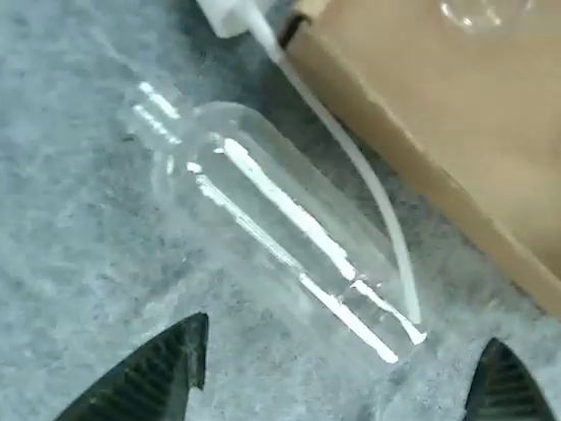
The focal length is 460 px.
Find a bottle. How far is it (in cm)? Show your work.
Pixel: (300, 248)
Opposite edges: (136, 87), (409, 353)
Apparent size = √((409 − 136)² + (353 − 87)²) = 381 px
Real size ≈ 13.8 cm
Depth = focal length × real size ÷ apparent size = 460 × 13.8 ÷ 381 = 16.7 cm
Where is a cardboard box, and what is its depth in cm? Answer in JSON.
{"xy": [456, 107], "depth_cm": 16.2}
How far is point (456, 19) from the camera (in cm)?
15.7
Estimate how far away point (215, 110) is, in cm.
15.5
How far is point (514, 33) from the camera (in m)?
0.160
